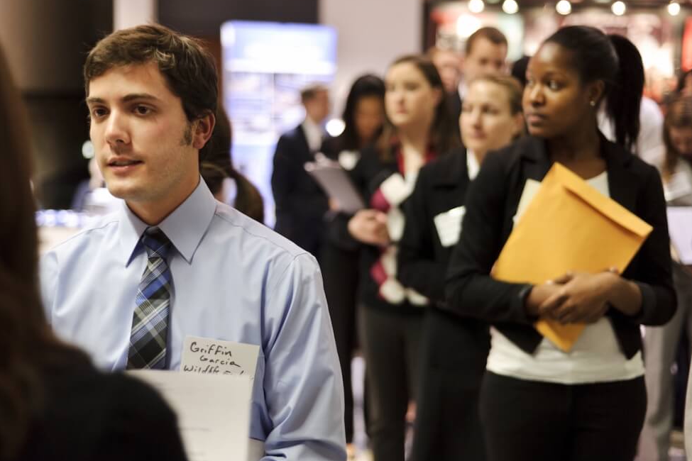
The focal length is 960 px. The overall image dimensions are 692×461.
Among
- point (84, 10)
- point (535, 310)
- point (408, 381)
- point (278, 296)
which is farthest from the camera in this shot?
point (84, 10)

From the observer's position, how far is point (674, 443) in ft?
15.1

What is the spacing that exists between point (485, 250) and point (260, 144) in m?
6.23

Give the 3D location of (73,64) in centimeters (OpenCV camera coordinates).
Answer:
(-310, -189, 1095)

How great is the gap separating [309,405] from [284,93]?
7.14 metres

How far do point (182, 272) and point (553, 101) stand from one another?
104 cm

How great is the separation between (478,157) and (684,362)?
7.43 ft

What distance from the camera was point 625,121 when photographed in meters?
2.41

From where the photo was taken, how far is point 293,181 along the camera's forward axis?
5.13m

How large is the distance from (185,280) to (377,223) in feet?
6.25

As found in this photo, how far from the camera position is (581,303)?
2.09 meters

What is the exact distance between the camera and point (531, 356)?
84.9 inches

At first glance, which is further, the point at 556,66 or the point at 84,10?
the point at 84,10

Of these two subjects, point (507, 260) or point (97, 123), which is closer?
point (97, 123)

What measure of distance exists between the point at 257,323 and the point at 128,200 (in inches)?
11.8

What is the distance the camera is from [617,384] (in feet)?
7.03

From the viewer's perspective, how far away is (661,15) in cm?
846

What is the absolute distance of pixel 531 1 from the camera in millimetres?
8713

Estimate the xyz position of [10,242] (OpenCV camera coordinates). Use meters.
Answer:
(-0.26, 0.01, 0.74)

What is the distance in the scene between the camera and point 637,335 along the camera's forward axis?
221 centimetres

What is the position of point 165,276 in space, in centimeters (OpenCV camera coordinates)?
(-29, 7, 157)

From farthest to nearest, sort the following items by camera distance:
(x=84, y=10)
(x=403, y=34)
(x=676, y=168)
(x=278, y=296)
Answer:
(x=84, y=10)
(x=403, y=34)
(x=676, y=168)
(x=278, y=296)

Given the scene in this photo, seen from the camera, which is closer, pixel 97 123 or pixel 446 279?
pixel 97 123
